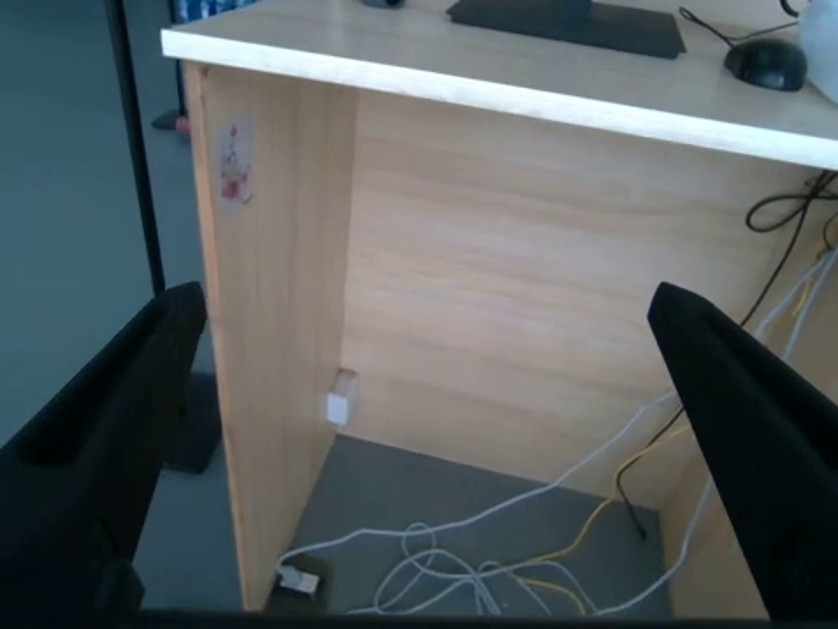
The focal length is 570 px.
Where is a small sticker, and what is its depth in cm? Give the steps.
Position in the image: (236, 143)
Opposite edges: (234, 123), (234, 206)
Size in pixels = 206 − 123 = 83 px
Physical size ≈ 8.2 cm
Distance from the camera = focal length × physical size ÷ size in pixels = 570 × 8.2 ÷ 83 = 56.3 cm
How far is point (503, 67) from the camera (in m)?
0.43
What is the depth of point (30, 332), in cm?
155.1
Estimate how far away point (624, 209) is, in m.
0.87
